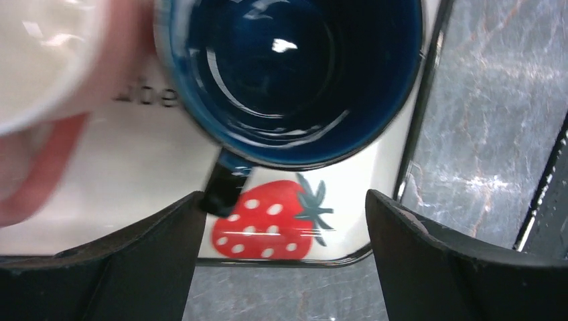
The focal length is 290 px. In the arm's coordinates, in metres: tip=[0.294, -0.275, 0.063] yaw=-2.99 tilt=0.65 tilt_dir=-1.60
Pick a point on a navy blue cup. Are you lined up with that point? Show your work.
Navy blue cup: pixel (293, 70)
Spot straight below the gripper: (275, 171)
Offset right in the picture ≈ 0.010 m
Offset up in the picture ≈ 0.064 m
Picture right, in the arm's axes = (cos(yaw), sin(yaw)) = (cos(-2.99), sin(-2.99)) = (-0.989, -0.151)
Picture up, in the arm's axes = (-sin(yaw), cos(yaw)) = (0.151, -0.989)
Move = offset right * picture right + offset up * picture up = 0.010 * (-0.989, -0.151) + 0.064 * (0.151, -0.989) = (0.000, -0.065) m
Goal = tip + move = (0.294, -0.275) + (0.000, -0.065) = (0.294, -0.340) m
Length of the move = sqrt(0.000^2 + (-0.065)^2) = 0.065 m
Lined up (within 0.02 m)? 0.065 >= 0.02, so no
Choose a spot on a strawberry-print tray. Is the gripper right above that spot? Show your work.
Strawberry-print tray: pixel (145, 156)
Spot straight below the gripper: (275, 171)
Offset right in the picture ≈ -0.081 m
Offset up in the picture ≈ 0.014 m
Picture right, in the arm's axes = (cos(yaw), sin(yaw)) = (cos(-2.99), sin(-2.99)) = (-0.989, -0.151)
Picture up, in the arm's axes = (-sin(yaw), cos(yaw)) = (0.151, -0.989)
Move = offset right * picture right + offset up * picture up = -0.081 * (-0.989, -0.151) + 0.014 * (0.151, -0.989) = (0.082, -0.002) m
Goal = tip + move = (0.294, -0.275) + (0.082, -0.002) = (0.376, -0.277) m
Length of the move = sqrt(0.082^2 + (-0.002)^2) = 0.082 m
Lined up (within 0.02 m)? 0.082 >= 0.02, so no
